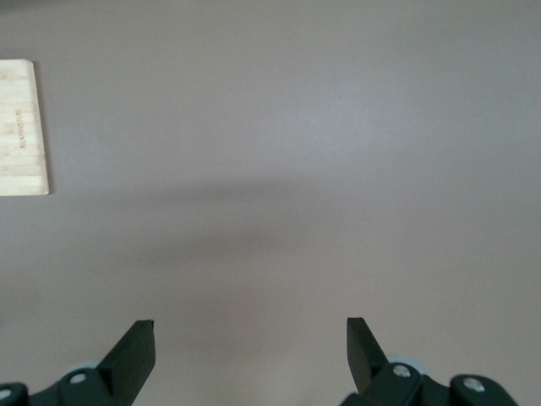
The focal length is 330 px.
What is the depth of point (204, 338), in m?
0.656
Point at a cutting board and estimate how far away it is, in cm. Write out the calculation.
Position in the image: (23, 168)
Edges: (24, 60), (24, 194)
Span in pixels = 194 - 60 = 134 px
Actual span: about 24.2 cm
Depth = focal length * actual span / span in pixels = 330 * 24.2 / 134 = 59.6 cm
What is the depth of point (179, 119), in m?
0.593
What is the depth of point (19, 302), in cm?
66.2
